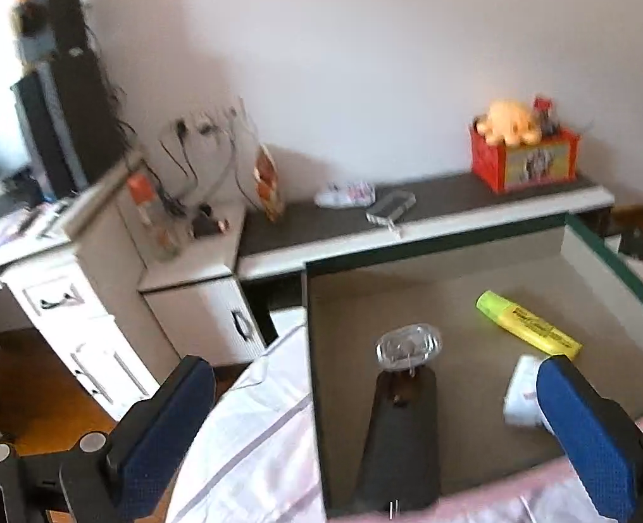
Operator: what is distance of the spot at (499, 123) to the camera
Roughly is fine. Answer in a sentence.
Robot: The camera is separated from the spot at (499, 123) by 1.02 meters.
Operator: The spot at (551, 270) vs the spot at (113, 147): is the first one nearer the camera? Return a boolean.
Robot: true
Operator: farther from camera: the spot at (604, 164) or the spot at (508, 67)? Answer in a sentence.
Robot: Given the spot at (604, 164) and the spot at (508, 67), the farther one from the lens is the spot at (604, 164).
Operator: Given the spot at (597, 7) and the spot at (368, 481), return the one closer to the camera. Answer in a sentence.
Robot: Between the spot at (597, 7) and the spot at (368, 481), the lens is nearest to the spot at (368, 481).
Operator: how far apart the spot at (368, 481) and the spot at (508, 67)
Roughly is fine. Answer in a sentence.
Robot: A straight line from the spot at (368, 481) to the spot at (508, 67) would be 1.31 meters long.
